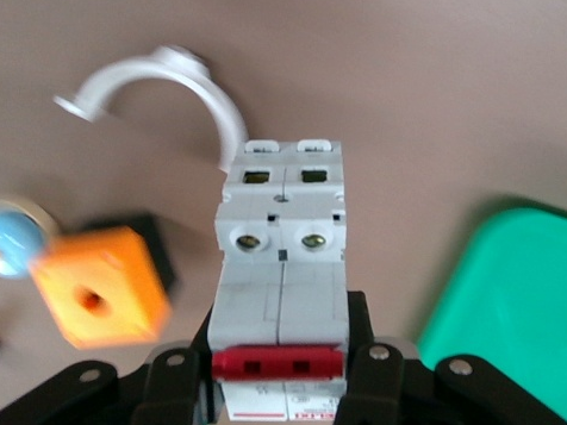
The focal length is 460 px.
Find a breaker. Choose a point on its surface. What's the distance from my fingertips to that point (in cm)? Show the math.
Where the fingertips would meet: at (289, 316), depth: about 16.4 cm
Breaker: at (278, 325), depth: about 11.4 cm
Ahead = object depth - fingertip depth = 11.4 - 16.4 = -5.0 cm
Right of the fingertips: about 0.0 cm
Down from the fingertips: about -1.6 cm
Straight-line distance = sqrt(ahead^2 + right^2 + down^2) = sqrt((-5.0)^2 + 0.0^2 + (-1.6)^2) = 5.2 cm
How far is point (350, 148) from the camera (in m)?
0.340
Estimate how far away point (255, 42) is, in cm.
31.8
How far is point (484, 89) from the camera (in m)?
0.314
